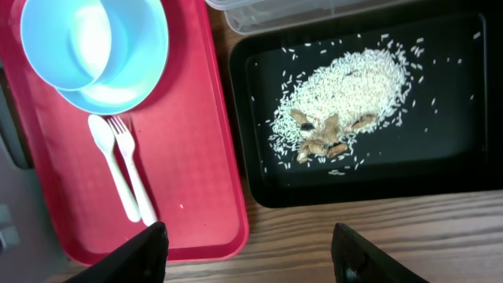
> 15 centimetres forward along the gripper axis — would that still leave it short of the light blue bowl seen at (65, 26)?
Yes
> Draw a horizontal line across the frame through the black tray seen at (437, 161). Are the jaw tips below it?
Yes
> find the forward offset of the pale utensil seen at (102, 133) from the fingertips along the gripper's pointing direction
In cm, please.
24.4 centimetres
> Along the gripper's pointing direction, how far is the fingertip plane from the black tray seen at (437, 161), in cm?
17.7 centimetres
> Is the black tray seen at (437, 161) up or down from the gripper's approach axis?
Down
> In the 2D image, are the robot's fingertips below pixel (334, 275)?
No
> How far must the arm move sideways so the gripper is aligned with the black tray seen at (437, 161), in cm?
20.9 centimetres right
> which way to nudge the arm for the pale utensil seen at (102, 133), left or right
Left
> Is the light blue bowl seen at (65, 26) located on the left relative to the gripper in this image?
Yes
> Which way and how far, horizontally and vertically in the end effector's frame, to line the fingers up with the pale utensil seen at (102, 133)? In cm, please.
20.0 centimetres left / 6.2 centimetres down
